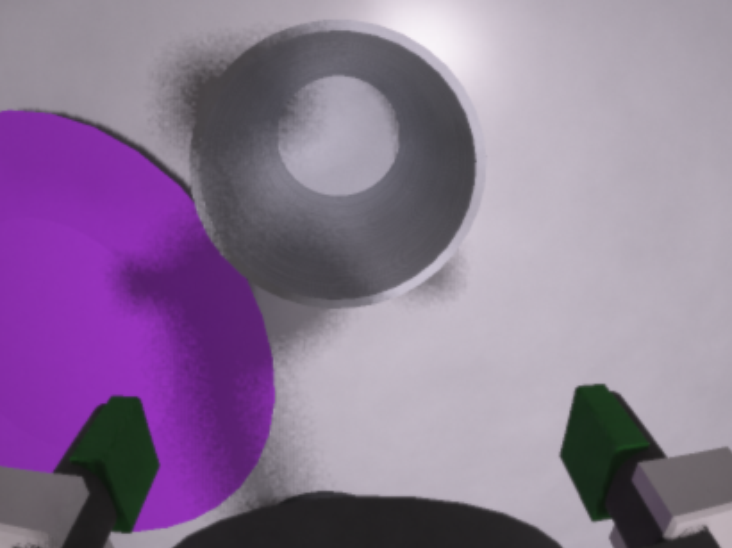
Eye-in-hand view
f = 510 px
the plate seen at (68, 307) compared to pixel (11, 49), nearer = Pixel (11, 49).
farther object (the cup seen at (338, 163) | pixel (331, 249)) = The cup seen at (338, 163).
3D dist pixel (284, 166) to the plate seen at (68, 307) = 5.4 in.
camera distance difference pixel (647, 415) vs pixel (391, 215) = 3.9 in.
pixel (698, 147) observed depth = 8.8 in.
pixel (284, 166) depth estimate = 8.5 in.
